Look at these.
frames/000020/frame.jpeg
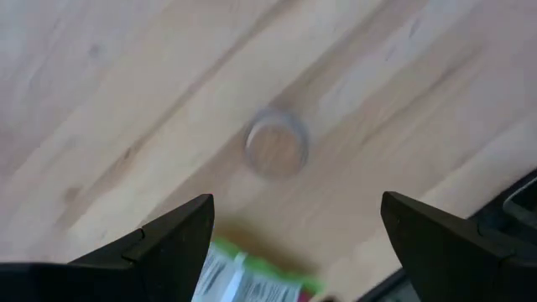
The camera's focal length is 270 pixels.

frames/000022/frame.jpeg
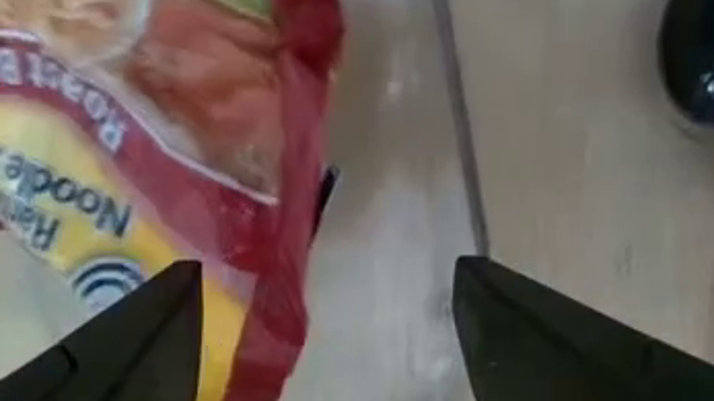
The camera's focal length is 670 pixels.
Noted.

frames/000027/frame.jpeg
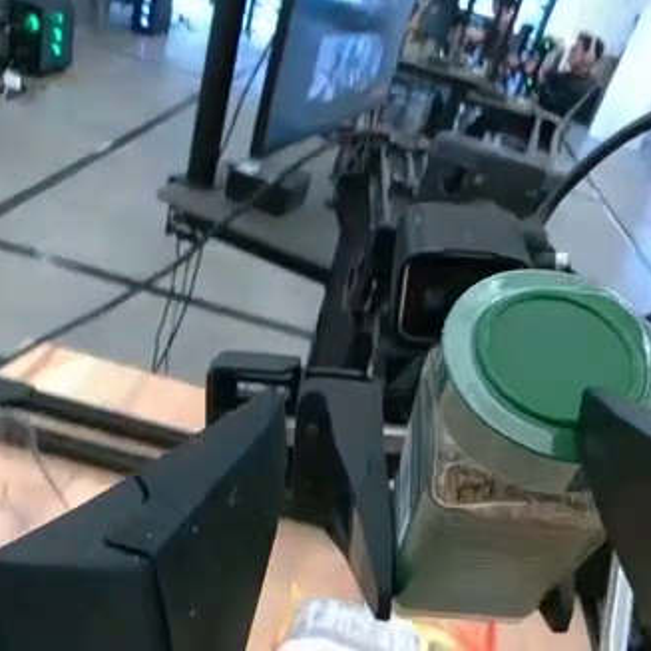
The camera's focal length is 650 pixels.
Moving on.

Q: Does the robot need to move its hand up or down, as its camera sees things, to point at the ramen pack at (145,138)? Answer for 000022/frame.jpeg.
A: Should be up.
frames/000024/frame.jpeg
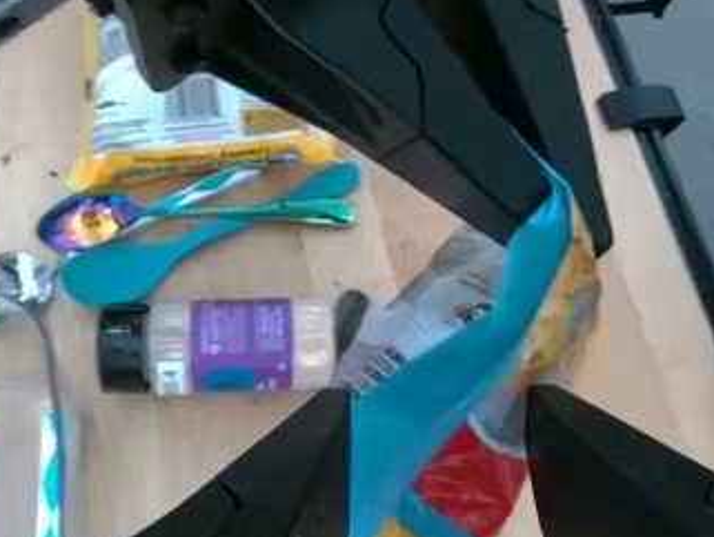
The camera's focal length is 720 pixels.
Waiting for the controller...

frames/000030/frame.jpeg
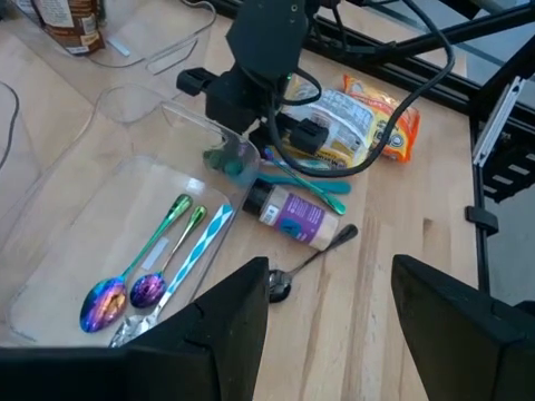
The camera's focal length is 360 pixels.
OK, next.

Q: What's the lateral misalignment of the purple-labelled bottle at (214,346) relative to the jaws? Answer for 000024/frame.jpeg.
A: It's 8.2 centimetres to the left.
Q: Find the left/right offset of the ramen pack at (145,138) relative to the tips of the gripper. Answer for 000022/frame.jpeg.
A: 3.4 centimetres to the left.
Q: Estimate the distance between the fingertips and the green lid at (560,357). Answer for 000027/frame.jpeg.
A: 2.6 centimetres from the fingertips.
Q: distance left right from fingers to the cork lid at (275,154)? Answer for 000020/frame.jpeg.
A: Around 0.7 centimetres to the left.
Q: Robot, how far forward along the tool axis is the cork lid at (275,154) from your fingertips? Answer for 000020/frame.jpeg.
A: 10.1 centimetres or so.
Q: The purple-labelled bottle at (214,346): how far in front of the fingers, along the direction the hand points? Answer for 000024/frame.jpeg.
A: The purple-labelled bottle at (214,346): 21.2 centimetres.
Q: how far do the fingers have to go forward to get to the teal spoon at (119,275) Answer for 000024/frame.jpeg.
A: Approx. 26.3 centimetres.
